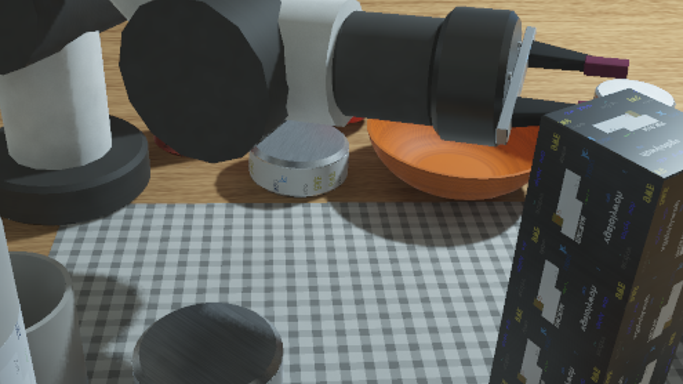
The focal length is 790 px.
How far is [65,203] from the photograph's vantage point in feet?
1.97

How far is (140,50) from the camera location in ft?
1.52

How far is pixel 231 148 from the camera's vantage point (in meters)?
0.47

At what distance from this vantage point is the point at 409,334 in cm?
52.5

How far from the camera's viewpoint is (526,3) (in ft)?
3.73

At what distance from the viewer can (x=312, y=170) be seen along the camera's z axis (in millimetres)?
646

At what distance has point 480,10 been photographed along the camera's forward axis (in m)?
0.44

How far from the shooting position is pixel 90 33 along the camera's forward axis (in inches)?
23.06

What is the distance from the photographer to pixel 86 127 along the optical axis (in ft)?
2.00
